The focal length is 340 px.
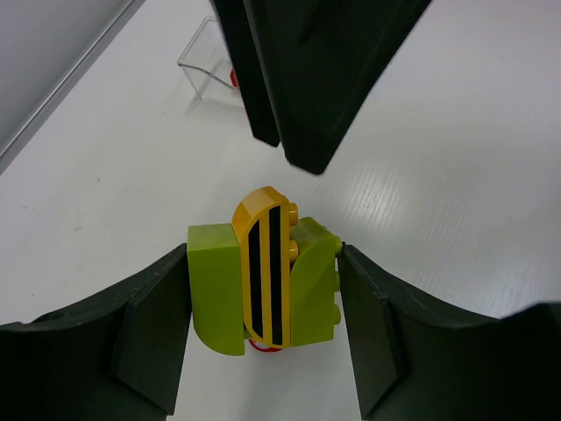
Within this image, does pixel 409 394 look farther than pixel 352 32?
No

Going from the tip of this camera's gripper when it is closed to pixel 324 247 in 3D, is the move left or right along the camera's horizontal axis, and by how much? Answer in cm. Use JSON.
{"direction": "right", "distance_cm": 2.3}

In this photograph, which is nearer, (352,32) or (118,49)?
(352,32)

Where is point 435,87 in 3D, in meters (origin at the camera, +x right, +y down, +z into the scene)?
(0.182, -0.149, 0.410)

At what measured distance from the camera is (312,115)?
99 millimetres

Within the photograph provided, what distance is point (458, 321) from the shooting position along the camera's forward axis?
0.218 feet

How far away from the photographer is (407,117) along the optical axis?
0.400m

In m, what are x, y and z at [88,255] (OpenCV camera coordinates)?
(-0.221, 0.051, 0.388)

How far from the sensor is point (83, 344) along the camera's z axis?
6.4 cm

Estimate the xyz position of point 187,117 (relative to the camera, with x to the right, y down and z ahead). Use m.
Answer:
(-0.125, -0.122, 0.445)

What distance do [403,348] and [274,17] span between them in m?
0.087

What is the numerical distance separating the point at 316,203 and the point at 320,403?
0.192 m

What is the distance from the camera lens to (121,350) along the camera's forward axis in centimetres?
7.8

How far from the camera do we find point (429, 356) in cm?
5.8

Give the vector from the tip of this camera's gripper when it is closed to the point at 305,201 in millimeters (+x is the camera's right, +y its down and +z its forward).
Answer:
(30, -29, 228)

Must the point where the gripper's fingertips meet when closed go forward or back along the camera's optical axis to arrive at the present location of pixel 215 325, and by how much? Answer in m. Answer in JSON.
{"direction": "back", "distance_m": 0.019}

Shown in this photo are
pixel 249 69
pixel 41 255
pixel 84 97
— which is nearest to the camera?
pixel 249 69

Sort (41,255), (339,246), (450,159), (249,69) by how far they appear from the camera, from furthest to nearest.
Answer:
(41,255) → (450,159) → (249,69) → (339,246)

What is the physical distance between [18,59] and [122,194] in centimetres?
26.7

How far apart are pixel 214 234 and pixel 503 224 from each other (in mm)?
317

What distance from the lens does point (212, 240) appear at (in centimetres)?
13.1

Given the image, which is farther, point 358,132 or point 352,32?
point 358,132

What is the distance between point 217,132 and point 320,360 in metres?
0.287

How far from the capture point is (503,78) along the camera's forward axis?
40.2 cm

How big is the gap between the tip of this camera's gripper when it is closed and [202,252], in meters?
0.034

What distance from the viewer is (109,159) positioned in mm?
436

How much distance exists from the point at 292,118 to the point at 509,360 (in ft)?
0.252
